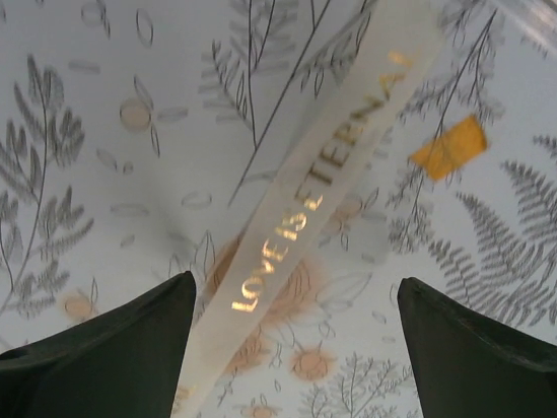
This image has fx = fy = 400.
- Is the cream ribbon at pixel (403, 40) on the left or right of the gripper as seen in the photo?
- right
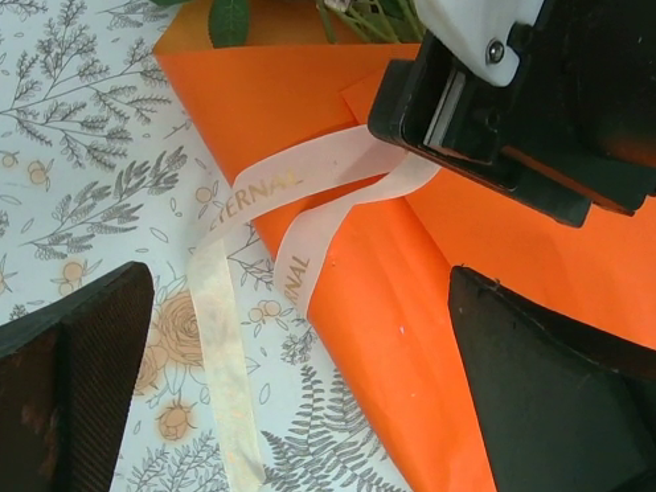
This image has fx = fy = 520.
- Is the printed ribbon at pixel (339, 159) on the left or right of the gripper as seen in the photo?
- right
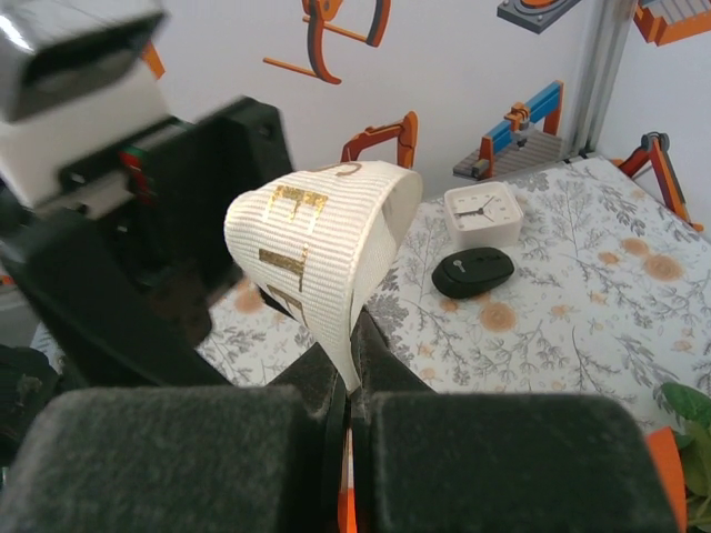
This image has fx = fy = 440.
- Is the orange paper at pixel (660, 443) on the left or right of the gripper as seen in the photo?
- right
